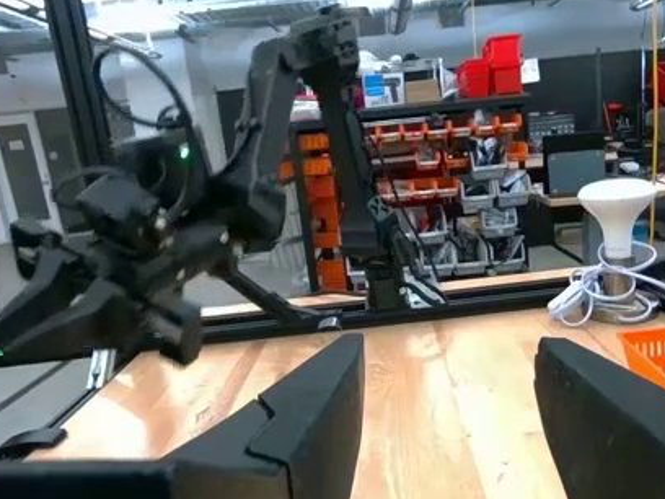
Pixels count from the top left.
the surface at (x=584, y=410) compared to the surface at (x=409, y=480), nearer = The surface at (x=584, y=410).
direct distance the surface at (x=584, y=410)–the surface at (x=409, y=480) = 35.3cm.
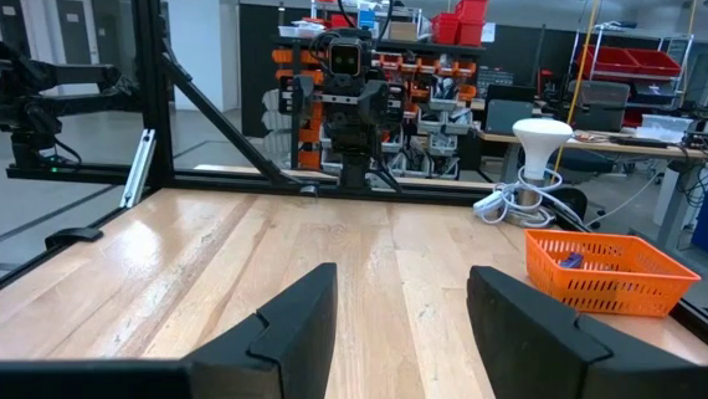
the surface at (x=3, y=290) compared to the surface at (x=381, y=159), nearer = The surface at (x=3, y=290).
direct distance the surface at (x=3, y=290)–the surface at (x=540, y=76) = 503.9cm.
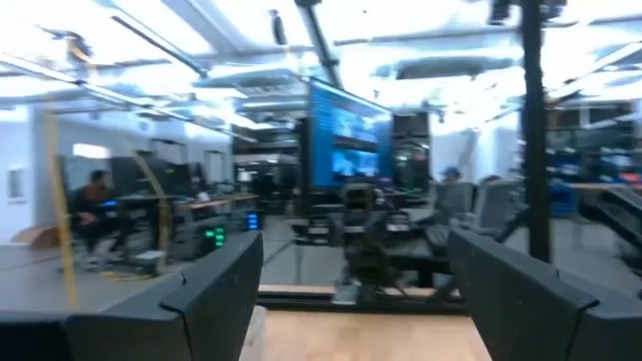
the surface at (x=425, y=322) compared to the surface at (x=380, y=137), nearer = The surface at (x=425, y=322).
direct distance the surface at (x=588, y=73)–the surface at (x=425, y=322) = 544.7cm.
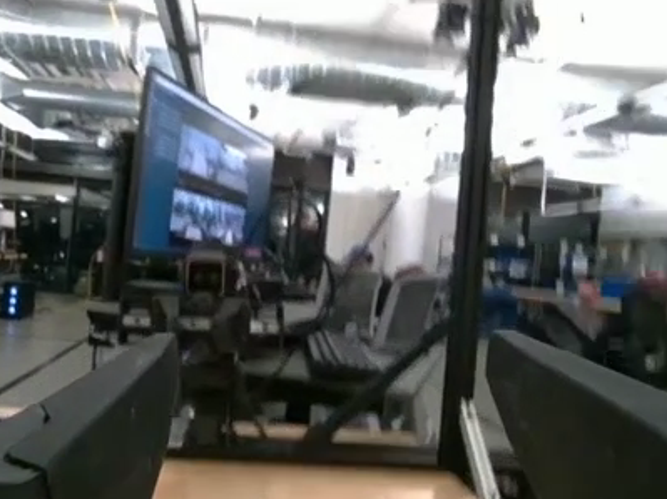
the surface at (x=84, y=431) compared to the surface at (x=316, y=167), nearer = The surface at (x=84, y=431).
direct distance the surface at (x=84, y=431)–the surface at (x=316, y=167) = 525.4cm.
